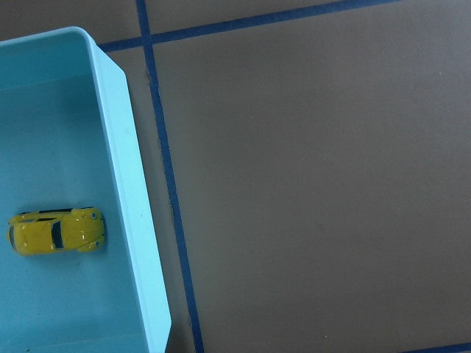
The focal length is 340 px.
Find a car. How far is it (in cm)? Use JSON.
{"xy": [51, 231], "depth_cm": 35.6}
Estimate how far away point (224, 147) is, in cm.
37.9
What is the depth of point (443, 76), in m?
0.362
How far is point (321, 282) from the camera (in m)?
0.388
